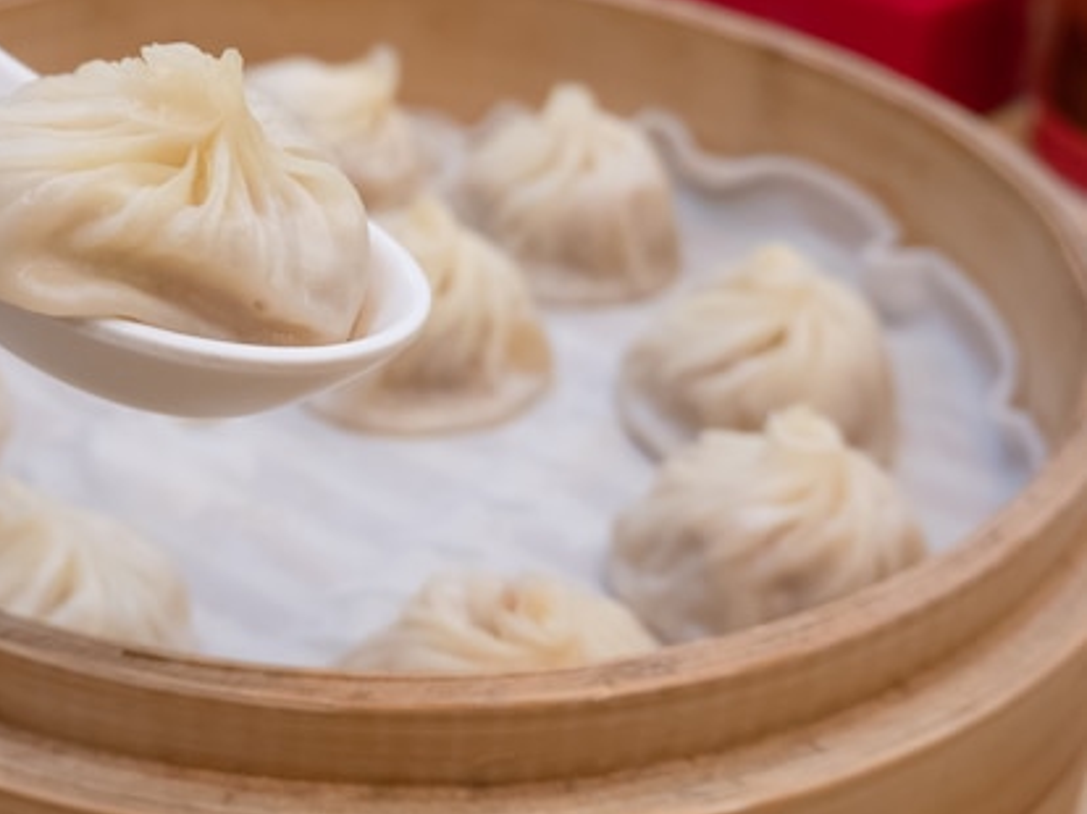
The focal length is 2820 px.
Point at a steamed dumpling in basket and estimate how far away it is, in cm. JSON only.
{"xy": [502, 628], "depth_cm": 39.8}
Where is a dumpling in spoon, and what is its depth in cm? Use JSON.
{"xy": [143, 203], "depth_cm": 34.9}
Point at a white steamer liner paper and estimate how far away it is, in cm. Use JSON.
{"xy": [518, 481], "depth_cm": 46.0}
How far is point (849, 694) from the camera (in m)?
0.351
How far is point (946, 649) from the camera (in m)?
0.359
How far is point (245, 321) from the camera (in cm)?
34.8
